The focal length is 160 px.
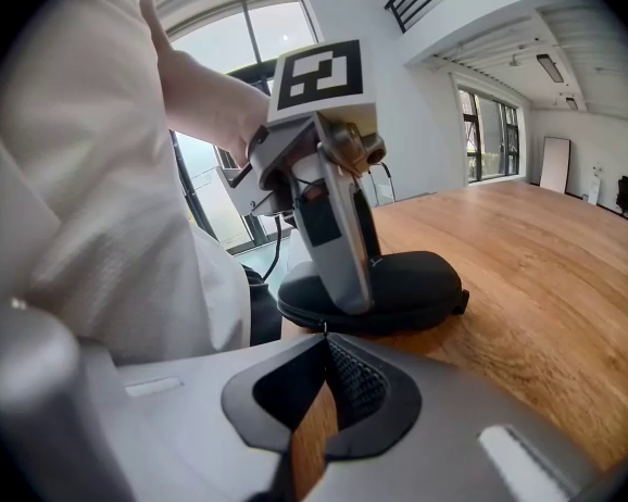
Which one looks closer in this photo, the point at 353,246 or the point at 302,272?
the point at 353,246

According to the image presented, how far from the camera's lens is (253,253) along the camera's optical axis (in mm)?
2502

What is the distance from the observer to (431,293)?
104 millimetres

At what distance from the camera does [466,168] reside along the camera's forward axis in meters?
2.106

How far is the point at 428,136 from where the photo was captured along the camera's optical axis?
1885mm

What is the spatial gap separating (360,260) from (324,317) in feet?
0.193

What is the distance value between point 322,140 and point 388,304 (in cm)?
12.3

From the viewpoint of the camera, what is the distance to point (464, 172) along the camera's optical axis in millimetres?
2130

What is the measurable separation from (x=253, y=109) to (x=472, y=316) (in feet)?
0.891

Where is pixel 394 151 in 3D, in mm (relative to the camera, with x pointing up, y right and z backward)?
(1432, 1134, -1991)

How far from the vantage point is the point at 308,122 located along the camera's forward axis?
9.6 centimetres

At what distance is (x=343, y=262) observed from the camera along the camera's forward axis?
0.352ft

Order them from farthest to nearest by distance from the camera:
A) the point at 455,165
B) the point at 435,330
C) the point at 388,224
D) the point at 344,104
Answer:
the point at 455,165 > the point at 388,224 > the point at 435,330 > the point at 344,104

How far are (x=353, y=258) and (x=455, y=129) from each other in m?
3.546

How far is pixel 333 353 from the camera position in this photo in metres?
0.074

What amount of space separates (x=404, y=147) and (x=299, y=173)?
269.7 cm

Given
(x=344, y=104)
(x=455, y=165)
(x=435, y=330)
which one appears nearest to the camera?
(x=344, y=104)

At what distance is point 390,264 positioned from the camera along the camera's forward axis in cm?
12.0

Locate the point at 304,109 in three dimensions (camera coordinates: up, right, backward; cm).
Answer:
(9.7, -0.8, -9.3)

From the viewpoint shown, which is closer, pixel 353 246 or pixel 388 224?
pixel 353 246

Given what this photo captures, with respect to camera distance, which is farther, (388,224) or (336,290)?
(388,224)

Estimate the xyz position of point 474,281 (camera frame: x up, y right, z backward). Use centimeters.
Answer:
(-3.3, 17.4, -13.2)

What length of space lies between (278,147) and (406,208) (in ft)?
1.272
